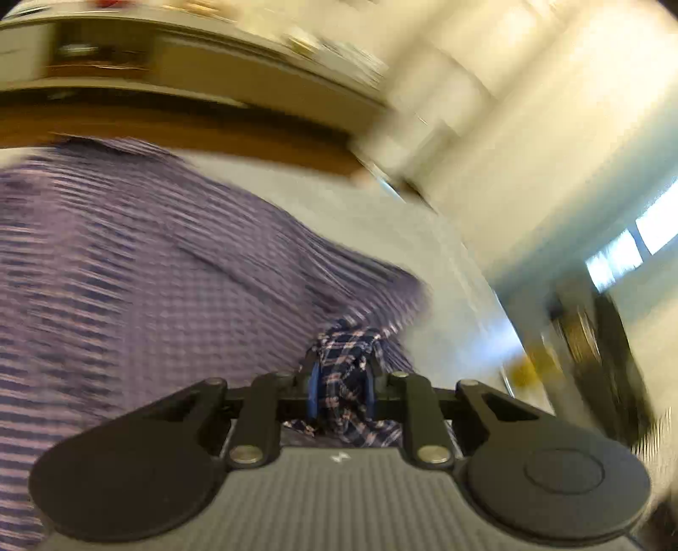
Pixel x=238, y=294 lies at roughly 22 centimeters from the camera.
Pixel x=591, y=243 lies at roughly 119 centimeters from the camera.
Pixel x=143, y=317 lies at roughly 17 centimeters from the camera.
Pixel x=168, y=230 lies at roughly 22 centimeters from the camera.
Pixel x=262, y=121 lies at roughly 129 centimeters from the camera.
Pixel x=324, y=93 lies at roughly 118 centimeters from the camera.
